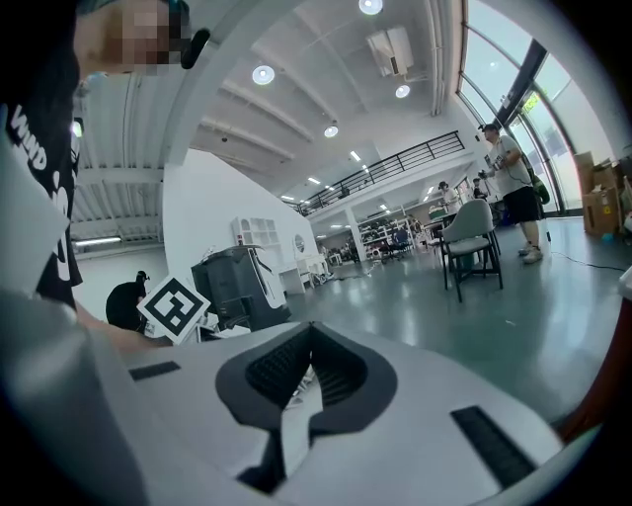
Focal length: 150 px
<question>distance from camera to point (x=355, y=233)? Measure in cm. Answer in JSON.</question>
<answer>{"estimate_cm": 562.5}</answer>
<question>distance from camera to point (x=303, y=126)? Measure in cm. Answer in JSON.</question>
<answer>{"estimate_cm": 503.6}</answer>
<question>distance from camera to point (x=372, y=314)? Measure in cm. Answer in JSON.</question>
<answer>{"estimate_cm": 135.6}</answer>
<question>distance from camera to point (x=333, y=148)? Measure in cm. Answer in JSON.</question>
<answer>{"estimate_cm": 622.8}</answer>
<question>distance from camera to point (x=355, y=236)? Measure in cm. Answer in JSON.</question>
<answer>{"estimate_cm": 565.7}</answer>
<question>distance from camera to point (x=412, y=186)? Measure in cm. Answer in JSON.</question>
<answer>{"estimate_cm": 470.6}</answer>
